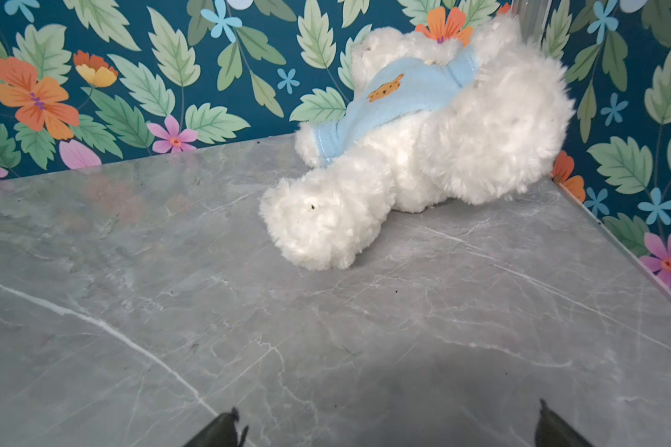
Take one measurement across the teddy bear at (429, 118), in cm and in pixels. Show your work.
Actual span ~ 17.3 cm
Edge pixels: (276, 184), (560, 62)
Span in the image = sqrt((560 - 276)**2 + (184 - 62)**2) = 309 px
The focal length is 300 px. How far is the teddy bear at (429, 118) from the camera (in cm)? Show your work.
Depth = focal length * actual span / span in the image = 300 * 17.3 / 309 = 16.8 cm
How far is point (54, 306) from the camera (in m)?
0.240
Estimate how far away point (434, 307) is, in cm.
22.0
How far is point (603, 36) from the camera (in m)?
0.316
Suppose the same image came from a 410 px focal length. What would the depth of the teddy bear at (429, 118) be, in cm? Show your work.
Depth = focal length * actual span / span in the image = 410 * 17.3 / 309 = 23.0 cm
